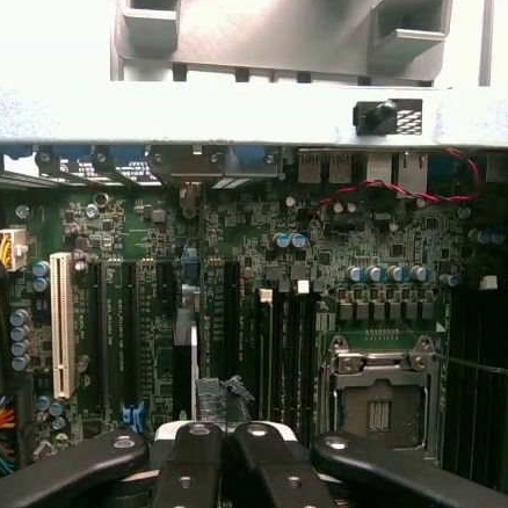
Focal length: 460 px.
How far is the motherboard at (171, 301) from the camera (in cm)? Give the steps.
True size ≈ 27.4 cm
Edges: (11, 298), (450, 307)
Size in the image = √((450 − 11)² + (307 − 298)²) = 439 px
Distance from the camera = focal length × true size / size in the image = 460 × 27.4 / 439 = 28.7 cm
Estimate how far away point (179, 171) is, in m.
0.167
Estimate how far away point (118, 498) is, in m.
0.091
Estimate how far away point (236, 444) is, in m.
0.105
